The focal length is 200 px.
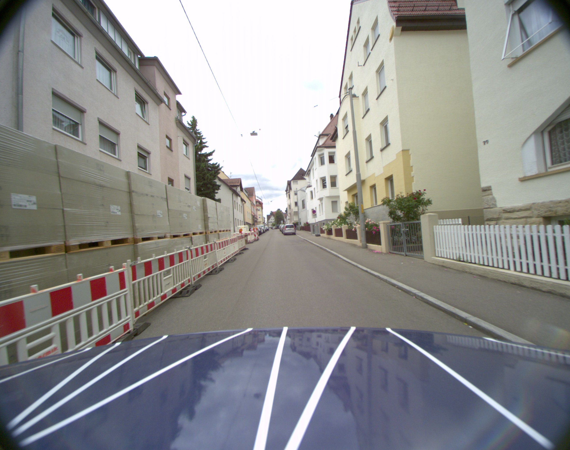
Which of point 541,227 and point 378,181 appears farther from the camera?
point 378,181

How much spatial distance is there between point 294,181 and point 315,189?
89.7ft

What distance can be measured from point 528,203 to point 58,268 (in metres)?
9.46

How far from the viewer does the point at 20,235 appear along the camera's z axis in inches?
82.1

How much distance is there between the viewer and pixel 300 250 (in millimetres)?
12883

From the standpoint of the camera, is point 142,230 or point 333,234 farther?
point 333,234

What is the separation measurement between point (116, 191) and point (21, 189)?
1.37m

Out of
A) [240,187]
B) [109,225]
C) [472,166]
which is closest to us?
[109,225]

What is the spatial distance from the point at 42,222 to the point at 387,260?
859 centimetres

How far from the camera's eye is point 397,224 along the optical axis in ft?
30.5

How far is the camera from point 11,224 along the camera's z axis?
2.03 m

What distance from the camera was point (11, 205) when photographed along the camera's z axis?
2.02 meters

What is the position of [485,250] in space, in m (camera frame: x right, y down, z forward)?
(4.42, 0.51, 4.44)

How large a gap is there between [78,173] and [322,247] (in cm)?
1125

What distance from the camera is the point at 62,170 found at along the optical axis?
255 cm

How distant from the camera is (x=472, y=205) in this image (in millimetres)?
10150

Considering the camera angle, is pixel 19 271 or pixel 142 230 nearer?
pixel 19 271

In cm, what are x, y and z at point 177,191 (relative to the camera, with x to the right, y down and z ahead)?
(-763, -252, 1403)

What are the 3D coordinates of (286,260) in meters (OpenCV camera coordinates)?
(0.03, 1.56, 9.39)

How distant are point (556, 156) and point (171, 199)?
381 inches

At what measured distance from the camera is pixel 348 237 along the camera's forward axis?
1302 cm

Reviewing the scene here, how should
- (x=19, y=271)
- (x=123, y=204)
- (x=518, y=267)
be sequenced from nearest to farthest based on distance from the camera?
(x=19, y=271) < (x=123, y=204) < (x=518, y=267)

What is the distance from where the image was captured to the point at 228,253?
9.05 meters
